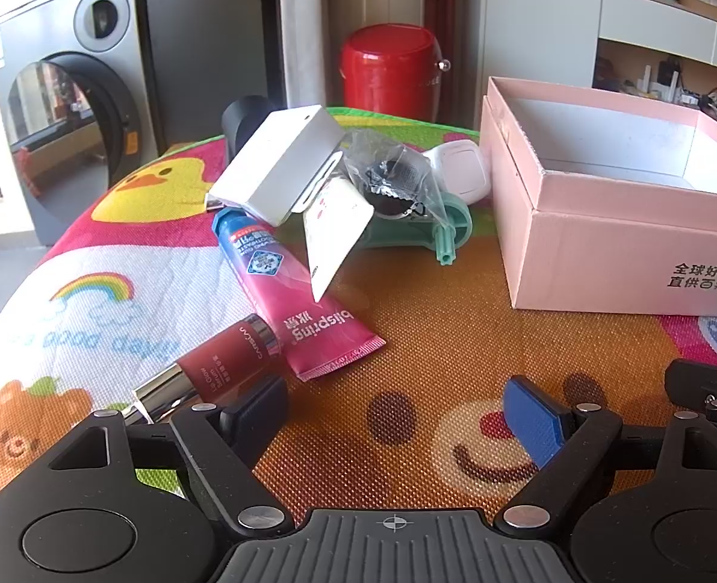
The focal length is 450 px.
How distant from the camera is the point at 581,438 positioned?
0.268 ft

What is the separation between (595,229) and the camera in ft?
0.542

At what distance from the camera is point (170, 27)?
929mm

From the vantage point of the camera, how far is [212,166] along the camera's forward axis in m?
0.347

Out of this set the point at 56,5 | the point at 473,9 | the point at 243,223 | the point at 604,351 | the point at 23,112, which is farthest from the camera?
the point at 473,9

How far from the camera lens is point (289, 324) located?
186 millimetres

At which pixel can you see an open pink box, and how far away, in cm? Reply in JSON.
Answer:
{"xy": [657, 242], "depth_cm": 16.3}

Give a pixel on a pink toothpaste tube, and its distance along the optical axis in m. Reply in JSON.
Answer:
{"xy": [296, 290], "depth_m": 0.198}

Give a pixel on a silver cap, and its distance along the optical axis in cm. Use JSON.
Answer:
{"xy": [164, 392], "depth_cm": 14.3}

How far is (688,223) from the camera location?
0.155 m

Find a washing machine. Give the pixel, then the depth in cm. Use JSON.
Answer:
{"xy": [73, 103], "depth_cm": 92.6}

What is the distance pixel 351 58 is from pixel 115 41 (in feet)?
2.065

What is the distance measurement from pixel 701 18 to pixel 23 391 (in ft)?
6.832

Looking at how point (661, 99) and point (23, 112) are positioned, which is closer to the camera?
point (23, 112)

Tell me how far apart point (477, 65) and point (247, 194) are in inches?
56.67

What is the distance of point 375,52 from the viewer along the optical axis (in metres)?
0.952

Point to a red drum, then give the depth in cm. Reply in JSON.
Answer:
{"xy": [392, 67], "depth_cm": 95.2}

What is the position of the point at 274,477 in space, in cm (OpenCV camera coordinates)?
(-2.8, 6.1, 13.8)

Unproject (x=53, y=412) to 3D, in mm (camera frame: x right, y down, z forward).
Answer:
(-127, 50, 150)

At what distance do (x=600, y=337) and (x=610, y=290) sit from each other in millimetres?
22

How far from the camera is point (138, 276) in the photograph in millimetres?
226

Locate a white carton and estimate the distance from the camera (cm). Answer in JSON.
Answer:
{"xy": [284, 164], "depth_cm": 22.8}

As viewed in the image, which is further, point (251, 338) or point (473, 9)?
point (473, 9)
